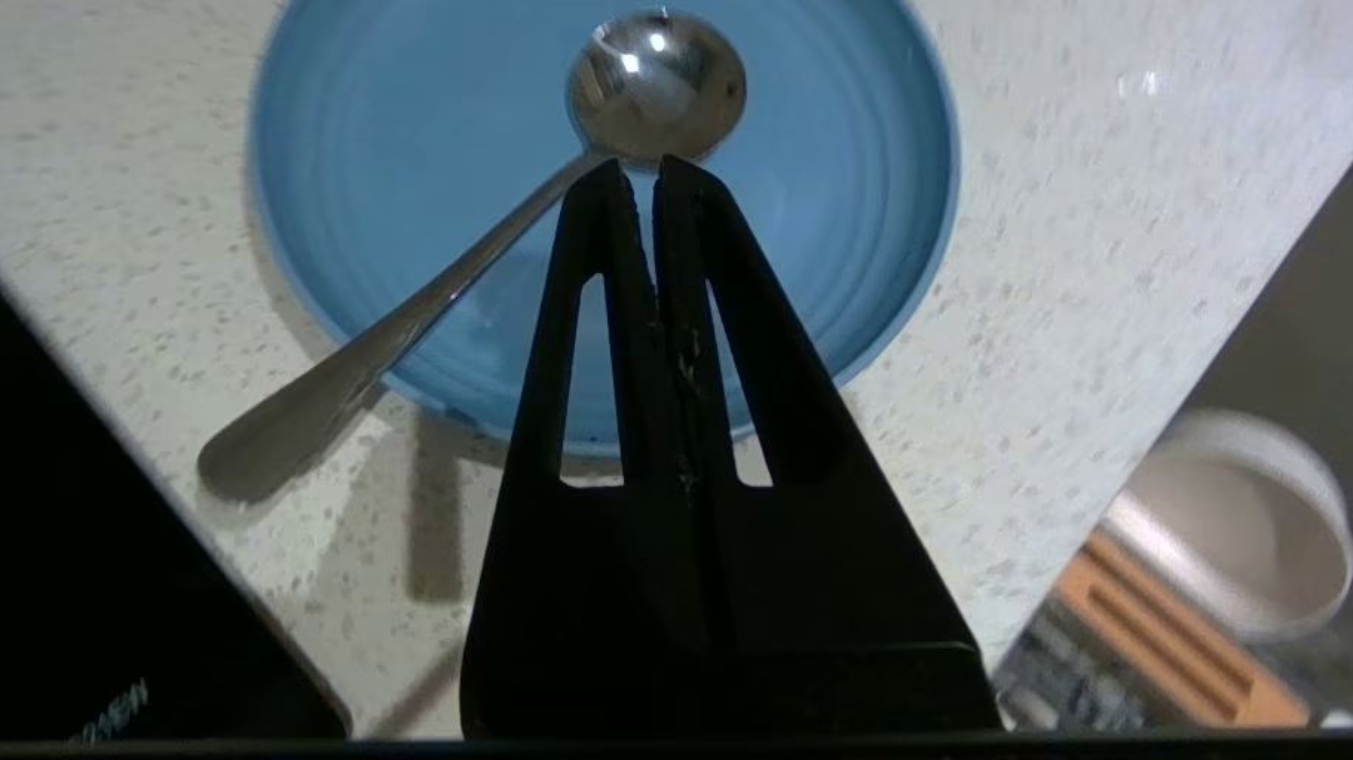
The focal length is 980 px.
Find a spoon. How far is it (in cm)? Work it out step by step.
Position in the image: (658, 86)
Edges: (243, 500), (714, 29)
Span in the image = sqrt((714 - 243)^2 + (500 - 29)^2) = 666 px
True span ≈ 18.5 cm
Depth = focal length * true span / span in the image = 980 * 18.5 / 666 = 27.2 cm
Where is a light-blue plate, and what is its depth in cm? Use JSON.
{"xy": [447, 8], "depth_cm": 30.4}
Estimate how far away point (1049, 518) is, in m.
0.249
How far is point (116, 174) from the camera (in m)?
0.285
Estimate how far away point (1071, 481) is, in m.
0.253
